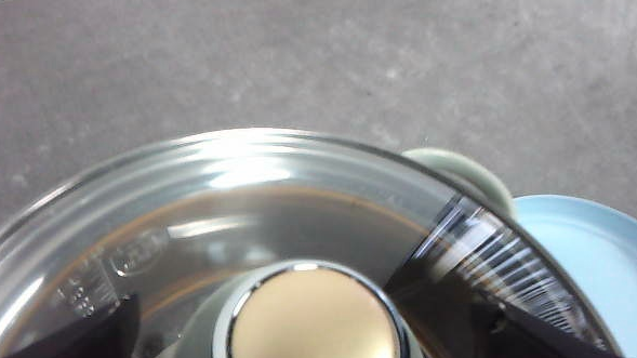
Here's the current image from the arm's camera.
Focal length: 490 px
lateral offset of the lid located at 162,223 from the gripper fingers in cm?
The lateral move that lines the hand up with the lid located at 162,223 is 6.1 cm left.
Exercise: find the lateral displacement from the fingertips to the plate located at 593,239. Answer in cm.
The sideways correction needed to align the end effector with the plate is 21.8 cm right.
At what distance from the camera does the lid located at 162,223 appear in cm?
The lid located at 162,223 sits 20.9 cm from the camera.
How far ahead along the tool axis is the plate from the TCP in cm?
The approach-axis offset between the TCP and the plate is 22.9 cm.
